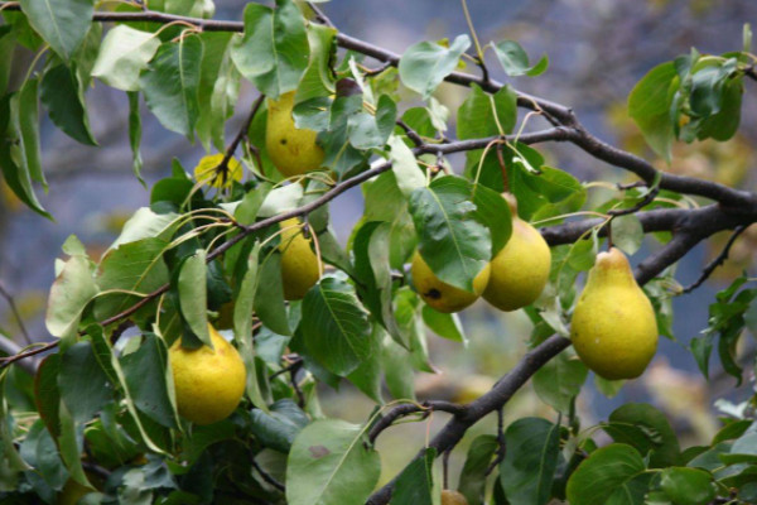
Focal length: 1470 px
measured depth of the broad green leaf seen at (247, 326) (centimetres): 100.6
depth of the ripe yellow pear seen at (613, 321) (centimetres): 110.7
direct distance the ripe yellow pear seen at (613, 321)–the green leaf seen at (449, 231) (centimetres): 20.0
depth of the green leaf seen at (449, 231) (centimetres): 97.1
the small leaf seen at (336, 326) distance to camera (centimetres): 103.7
camera-nearest of the point at (531, 368) and the point at (211, 369): point at (211, 369)
the small leaf seen at (336, 326) distance from the broad green leaf seen at (247, 326) (centimetres): 6.7
the point at (169, 5) camera range (centimetres): 115.6
